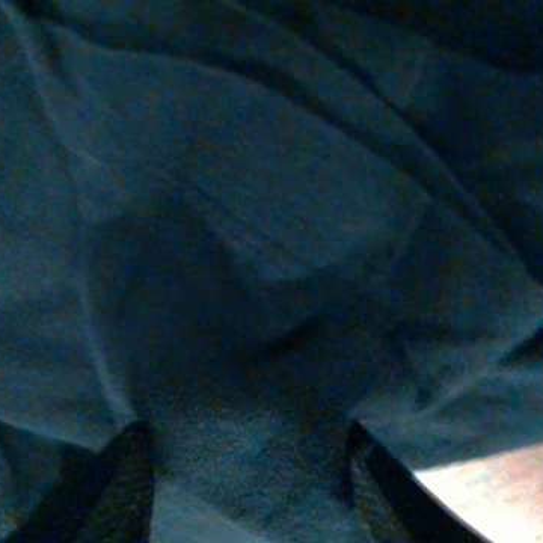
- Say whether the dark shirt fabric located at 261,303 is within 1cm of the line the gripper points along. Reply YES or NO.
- NO
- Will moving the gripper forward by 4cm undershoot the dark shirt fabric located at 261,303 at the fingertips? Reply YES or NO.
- NO
